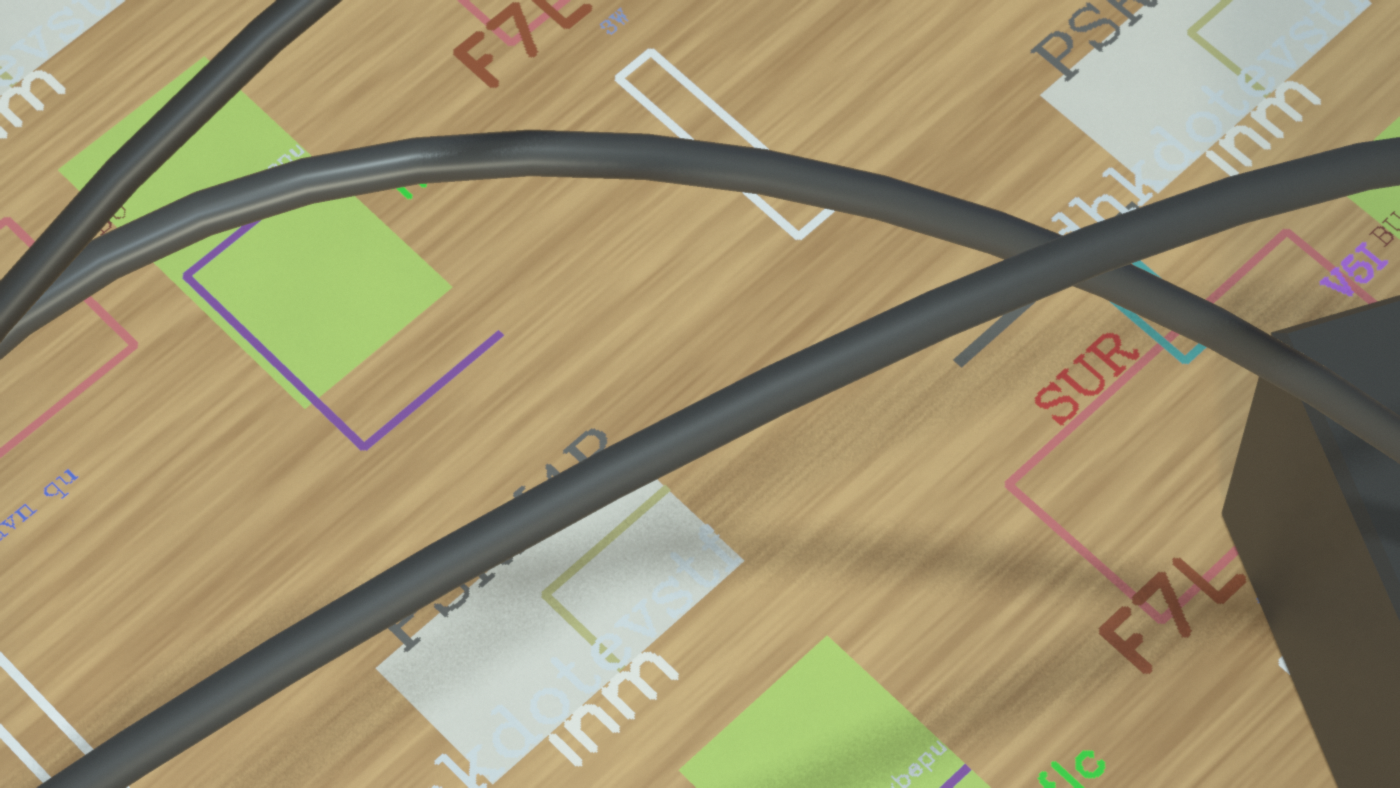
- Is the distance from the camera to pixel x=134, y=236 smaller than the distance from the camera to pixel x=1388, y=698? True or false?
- True
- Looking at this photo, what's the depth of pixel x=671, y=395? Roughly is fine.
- 0.69 metres
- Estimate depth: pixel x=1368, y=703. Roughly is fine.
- 0.62 metres
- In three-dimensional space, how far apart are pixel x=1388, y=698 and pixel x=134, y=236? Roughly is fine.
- 0.24 metres
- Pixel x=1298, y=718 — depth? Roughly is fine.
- 0.66 metres
